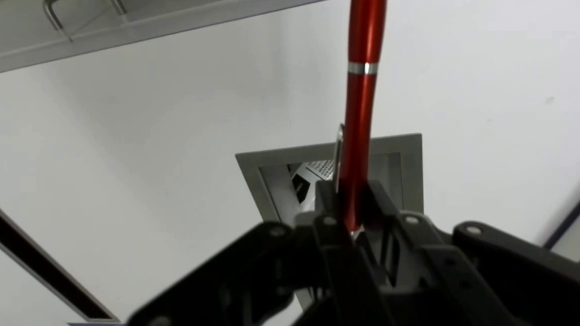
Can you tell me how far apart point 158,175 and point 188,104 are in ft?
0.33

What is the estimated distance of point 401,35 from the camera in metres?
0.26

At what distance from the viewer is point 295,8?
0.25 m

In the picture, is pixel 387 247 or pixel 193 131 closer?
pixel 387 247

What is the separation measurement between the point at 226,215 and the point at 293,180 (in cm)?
9.0

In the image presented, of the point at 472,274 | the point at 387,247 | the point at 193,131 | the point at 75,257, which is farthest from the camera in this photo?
the point at 75,257

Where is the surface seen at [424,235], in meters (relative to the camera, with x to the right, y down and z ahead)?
(0.043, 0.023, 0.119)

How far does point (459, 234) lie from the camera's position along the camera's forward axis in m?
0.12

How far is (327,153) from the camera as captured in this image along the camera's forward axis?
1.089ft

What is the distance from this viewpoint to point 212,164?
1.181 feet

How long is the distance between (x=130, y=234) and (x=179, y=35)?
0.28m

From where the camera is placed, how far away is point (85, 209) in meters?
0.43

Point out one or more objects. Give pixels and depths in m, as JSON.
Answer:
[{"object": "red pen", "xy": [363, 93], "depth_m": 0.144}]

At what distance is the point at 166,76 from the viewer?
0.983 feet

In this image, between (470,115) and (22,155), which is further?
(22,155)

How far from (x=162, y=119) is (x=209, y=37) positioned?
0.315 feet

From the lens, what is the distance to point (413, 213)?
0.435 ft

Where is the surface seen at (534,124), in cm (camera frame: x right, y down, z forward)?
(18.8, -3.0, 29.0)
